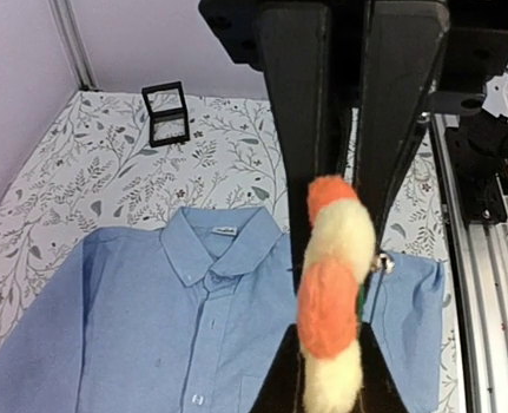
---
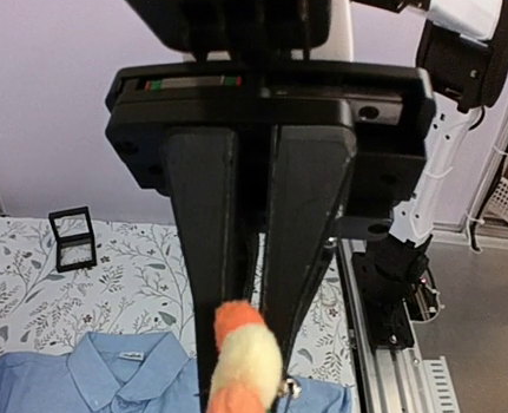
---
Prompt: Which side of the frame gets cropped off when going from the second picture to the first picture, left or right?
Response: right

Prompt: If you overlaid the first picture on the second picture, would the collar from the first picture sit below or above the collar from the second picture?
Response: above

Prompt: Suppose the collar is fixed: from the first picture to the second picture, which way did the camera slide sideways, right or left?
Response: right

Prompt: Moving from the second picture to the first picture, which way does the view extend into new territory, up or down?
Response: down

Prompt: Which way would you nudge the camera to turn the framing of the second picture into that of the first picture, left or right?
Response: left

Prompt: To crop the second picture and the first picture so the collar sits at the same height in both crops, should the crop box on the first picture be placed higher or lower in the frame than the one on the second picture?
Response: higher

